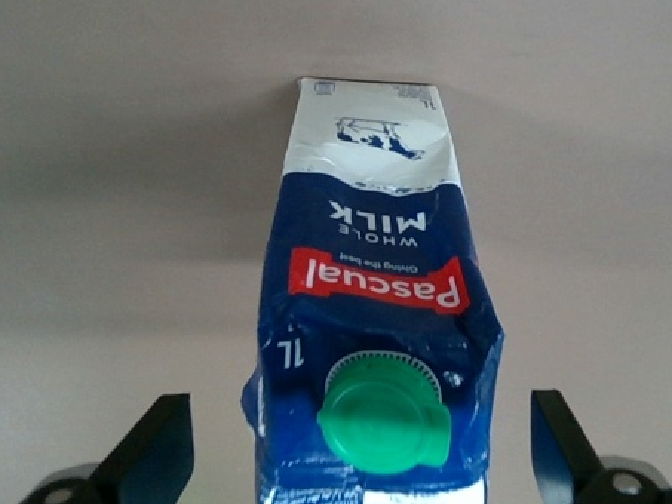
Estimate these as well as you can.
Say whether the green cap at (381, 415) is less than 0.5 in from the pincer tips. No.
